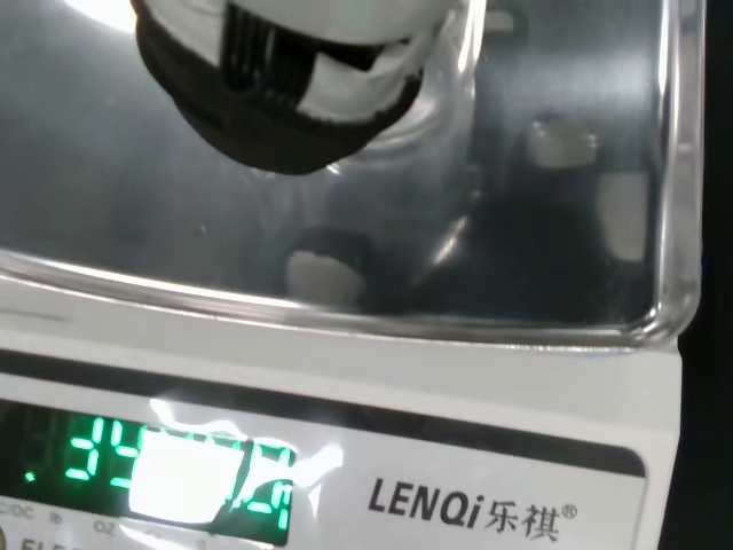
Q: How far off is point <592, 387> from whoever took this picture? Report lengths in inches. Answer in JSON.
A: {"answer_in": 6.1}
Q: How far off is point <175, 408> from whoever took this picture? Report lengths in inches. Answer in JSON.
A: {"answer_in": 6.6}
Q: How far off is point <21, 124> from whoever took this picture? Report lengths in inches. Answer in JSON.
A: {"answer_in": 7.0}
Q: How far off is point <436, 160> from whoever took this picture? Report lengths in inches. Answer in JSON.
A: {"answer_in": 6.6}
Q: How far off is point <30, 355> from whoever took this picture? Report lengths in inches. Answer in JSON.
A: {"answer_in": 6.7}
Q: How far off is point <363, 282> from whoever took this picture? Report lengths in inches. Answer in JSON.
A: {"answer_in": 6.3}
